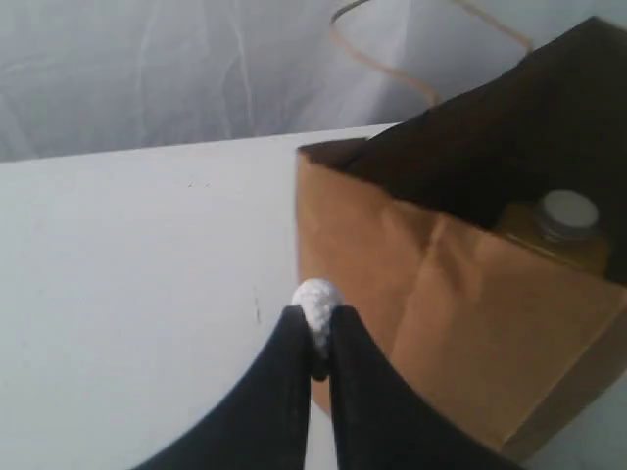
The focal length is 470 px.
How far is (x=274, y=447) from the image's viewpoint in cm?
6.4

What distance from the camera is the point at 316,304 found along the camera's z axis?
0.380ft

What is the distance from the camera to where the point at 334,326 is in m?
0.10

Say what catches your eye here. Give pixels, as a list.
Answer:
- yellow white-capped jar [558, 230]

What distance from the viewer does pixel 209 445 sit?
64 mm

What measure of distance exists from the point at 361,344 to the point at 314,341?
0.01 meters

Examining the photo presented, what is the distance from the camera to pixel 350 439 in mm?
67

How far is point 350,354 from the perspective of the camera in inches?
3.58

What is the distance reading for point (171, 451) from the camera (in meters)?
0.06

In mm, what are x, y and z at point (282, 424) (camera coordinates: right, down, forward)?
(-4, 31, 70)

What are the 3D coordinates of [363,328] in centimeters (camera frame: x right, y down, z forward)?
(1.3, 2.5, 10.3)

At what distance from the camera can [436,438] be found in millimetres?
66
